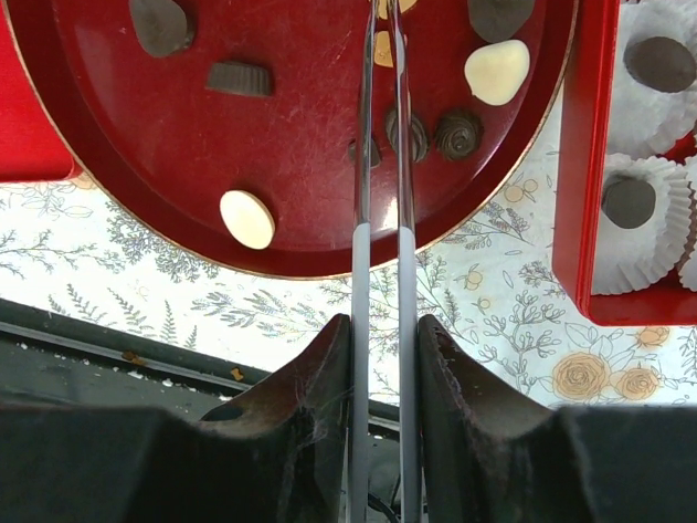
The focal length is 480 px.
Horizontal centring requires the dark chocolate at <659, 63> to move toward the left.
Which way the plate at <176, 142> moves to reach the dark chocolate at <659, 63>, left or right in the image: right.
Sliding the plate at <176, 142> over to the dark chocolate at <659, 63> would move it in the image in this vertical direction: up.
